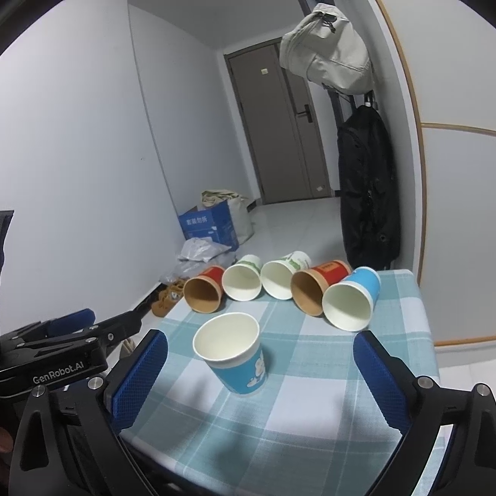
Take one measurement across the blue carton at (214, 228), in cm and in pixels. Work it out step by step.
True size ≈ 35.1 cm
Endpoints: (185, 237), (232, 224)
Size in pixels = √((232 − 185)² + (237 − 224)²) = 49 px
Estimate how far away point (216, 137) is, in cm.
203.6
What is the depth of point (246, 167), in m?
2.65
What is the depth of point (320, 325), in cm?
32.4
